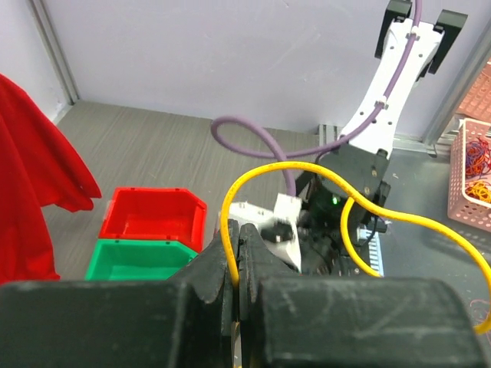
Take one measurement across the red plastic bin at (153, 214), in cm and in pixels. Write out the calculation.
Real size ~ 18.3 cm
Edge pixels: (108, 208), (205, 222)
Size in the image = sqrt((205 - 108)**2 + (222 - 208)**2) = 98 px
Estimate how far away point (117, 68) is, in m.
0.892
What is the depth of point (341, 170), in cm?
29.4
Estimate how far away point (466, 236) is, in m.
0.702
